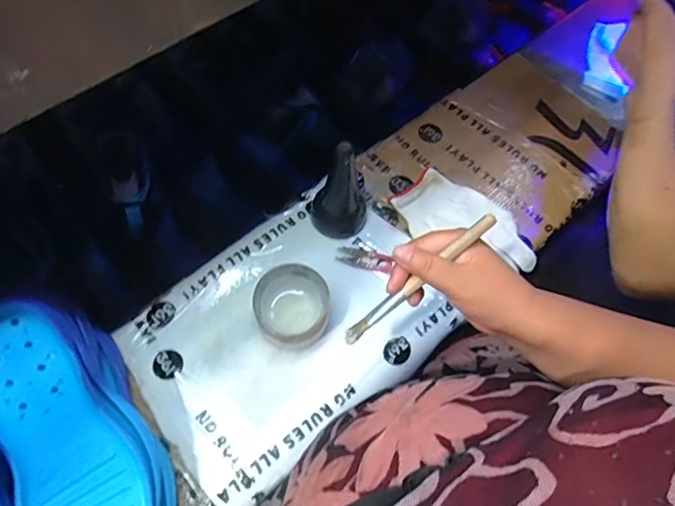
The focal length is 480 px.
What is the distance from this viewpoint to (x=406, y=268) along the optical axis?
381mm

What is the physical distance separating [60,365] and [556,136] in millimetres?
693

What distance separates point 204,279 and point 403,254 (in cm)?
28.8

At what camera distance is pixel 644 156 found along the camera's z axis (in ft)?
1.772

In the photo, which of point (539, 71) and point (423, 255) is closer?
point (423, 255)

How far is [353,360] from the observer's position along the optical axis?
0.542 m

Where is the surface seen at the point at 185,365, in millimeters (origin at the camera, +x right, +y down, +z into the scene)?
(-168, 124, 533)

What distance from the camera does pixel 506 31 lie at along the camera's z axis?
845mm

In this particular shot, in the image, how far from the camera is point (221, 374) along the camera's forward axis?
0.533m

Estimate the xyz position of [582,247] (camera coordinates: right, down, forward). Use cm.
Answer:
(36.0, -0.7, 71.0)

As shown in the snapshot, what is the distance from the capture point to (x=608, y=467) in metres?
0.227

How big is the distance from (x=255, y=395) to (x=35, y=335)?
220 mm

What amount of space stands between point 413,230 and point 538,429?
368 millimetres

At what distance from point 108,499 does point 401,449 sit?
0.858 feet

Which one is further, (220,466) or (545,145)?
(545,145)

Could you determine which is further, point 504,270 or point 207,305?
point 207,305

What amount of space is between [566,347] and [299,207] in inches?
14.19

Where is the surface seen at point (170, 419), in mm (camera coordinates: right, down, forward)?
(-175, 175, 508)

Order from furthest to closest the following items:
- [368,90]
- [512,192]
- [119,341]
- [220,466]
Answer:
[368,90] > [512,192] > [119,341] > [220,466]

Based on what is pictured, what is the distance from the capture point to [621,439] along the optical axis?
9.36 inches

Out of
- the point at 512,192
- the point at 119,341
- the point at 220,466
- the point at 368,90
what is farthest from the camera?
the point at 368,90

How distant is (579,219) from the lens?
672 mm

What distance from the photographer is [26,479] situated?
39.1 centimetres
